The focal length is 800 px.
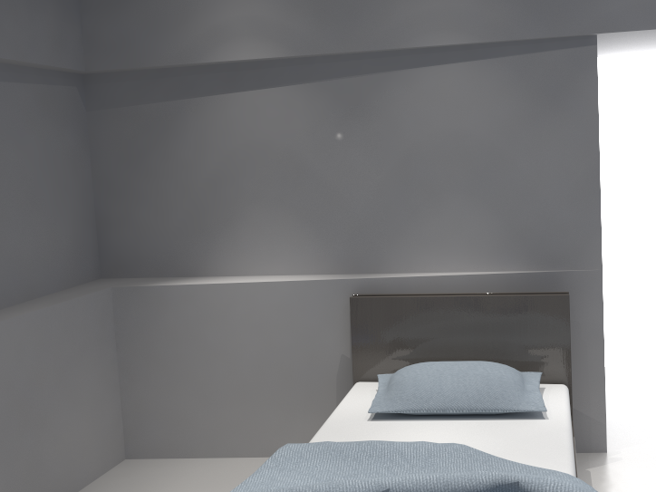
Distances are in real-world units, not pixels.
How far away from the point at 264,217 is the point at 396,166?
0.74 m

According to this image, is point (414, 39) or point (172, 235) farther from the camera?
point (172, 235)

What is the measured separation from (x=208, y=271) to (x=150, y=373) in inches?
23.5

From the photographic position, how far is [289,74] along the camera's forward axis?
4.04 metres

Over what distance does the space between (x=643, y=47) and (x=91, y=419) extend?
3.45 m

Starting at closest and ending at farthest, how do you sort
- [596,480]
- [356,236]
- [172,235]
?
[596,480] < [356,236] < [172,235]

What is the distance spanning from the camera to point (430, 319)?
3.78 metres

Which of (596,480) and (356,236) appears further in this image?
(356,236)

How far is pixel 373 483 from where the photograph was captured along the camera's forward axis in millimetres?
2309

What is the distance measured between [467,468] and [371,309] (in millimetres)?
1296

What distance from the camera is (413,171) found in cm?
394

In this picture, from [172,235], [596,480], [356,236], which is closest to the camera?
[596,480]

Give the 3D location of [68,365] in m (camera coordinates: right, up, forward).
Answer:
(-1.20, -0.55, 3.81)

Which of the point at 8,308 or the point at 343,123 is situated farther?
the point at 343,123

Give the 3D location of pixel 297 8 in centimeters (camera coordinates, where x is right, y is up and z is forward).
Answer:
(-15, 116, 391)

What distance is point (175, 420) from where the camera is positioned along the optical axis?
164 inches

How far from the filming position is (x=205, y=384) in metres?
4.13

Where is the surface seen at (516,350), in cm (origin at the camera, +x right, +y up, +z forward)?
(87, -48, 368)

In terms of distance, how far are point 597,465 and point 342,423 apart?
1315 mm

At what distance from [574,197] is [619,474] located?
1.29m

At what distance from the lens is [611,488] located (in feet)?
11.4

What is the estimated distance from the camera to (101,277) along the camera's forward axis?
4464 mm

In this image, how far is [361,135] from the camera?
13.1 ft
